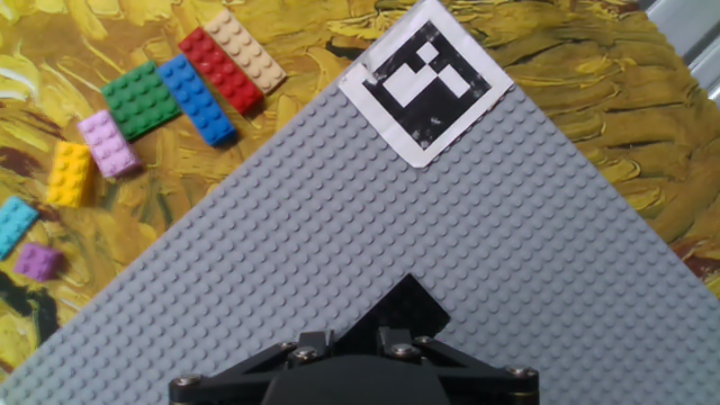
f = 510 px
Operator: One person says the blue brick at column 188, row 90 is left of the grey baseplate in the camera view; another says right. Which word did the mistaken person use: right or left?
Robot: right
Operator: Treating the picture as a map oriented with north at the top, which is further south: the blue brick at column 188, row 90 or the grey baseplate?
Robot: the grey baseplate
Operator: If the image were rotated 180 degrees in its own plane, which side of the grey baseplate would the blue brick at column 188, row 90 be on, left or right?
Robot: right
